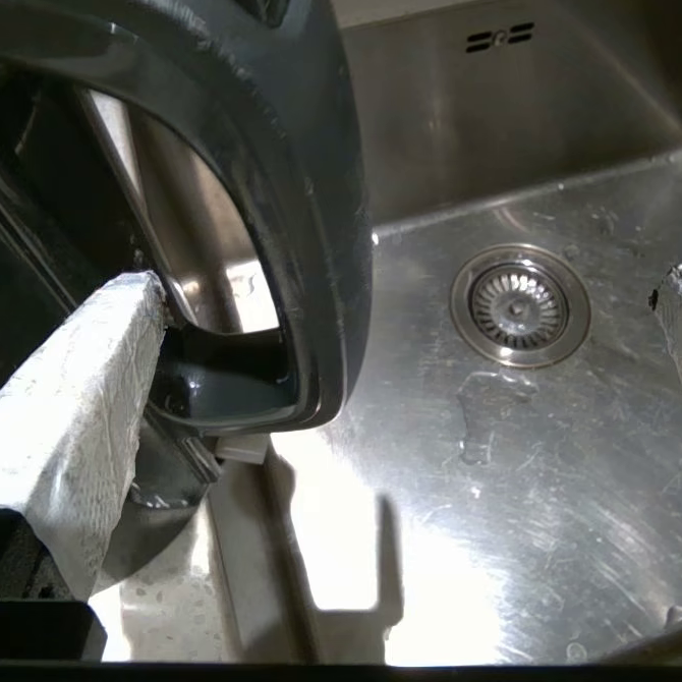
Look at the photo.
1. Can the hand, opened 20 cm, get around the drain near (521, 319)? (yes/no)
yes
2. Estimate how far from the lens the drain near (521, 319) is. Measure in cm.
56.3 cm
